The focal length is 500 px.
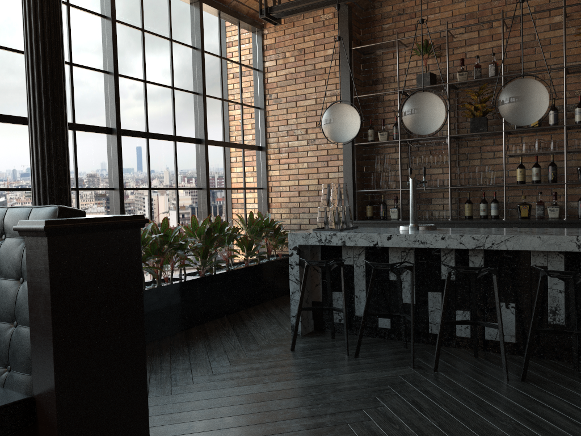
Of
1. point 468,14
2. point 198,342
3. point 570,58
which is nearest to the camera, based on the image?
point 198,342

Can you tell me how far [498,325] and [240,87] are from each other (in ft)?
14.3

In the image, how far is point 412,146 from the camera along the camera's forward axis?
582 centimetres

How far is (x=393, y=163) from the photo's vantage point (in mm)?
6172

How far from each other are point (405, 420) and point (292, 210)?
4.13 meters

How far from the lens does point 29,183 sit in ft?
13.1

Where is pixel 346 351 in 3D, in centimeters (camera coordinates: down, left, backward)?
(101, -42, -381)

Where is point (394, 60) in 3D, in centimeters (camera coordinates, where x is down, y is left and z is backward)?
(-194, -128, -620)

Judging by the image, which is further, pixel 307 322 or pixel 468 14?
pixel 468 14

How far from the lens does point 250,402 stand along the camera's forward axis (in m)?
2.99

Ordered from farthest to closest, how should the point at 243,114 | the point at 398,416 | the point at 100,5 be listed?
the point at 243,114 → the point at 100,5 → the point at 398,416

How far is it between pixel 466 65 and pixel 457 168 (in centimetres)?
124

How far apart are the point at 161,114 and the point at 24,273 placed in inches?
137

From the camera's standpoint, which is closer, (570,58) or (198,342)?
(198,342)

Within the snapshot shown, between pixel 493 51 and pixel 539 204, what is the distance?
1773mm

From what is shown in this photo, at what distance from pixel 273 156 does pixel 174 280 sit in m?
2.47

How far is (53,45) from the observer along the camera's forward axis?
8.99 feet

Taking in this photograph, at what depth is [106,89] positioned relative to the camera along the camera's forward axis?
464 centimetres

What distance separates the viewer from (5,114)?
3.83 m

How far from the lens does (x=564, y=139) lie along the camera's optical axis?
4972 mm

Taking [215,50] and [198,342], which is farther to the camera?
[215,50]

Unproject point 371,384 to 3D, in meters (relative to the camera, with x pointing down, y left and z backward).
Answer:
(1.06, -0.52, -3.21)

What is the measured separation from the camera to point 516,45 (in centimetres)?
548
